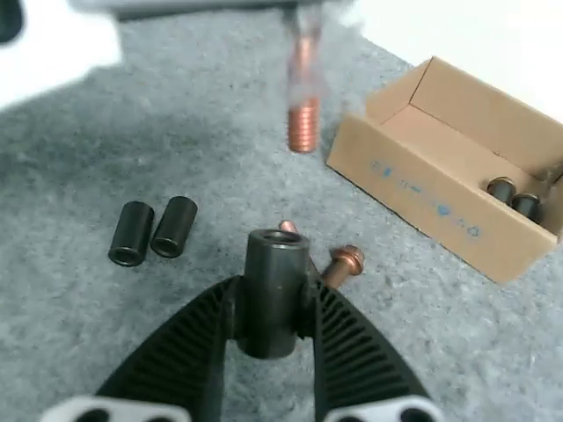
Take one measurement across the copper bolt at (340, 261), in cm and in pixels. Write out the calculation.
Real size ≈ 1.8 cm
Edges: (333, 251), (349, 275)
Apparent size = sqrt((349 - 333)^2 + (275 - 251)^2) = 29 px
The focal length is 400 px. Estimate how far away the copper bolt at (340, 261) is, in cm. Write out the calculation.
Depth = focal length * real size / apparent size = 400 * 1.8 / 29 = 24.8 cm
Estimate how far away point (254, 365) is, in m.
0.192
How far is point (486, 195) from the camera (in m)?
0.236
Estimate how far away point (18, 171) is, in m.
0.241
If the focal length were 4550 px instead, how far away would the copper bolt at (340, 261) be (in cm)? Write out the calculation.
Depth = focal length * real size / apparent size = 4550 * 1.8 / 29 = 282.4 cm
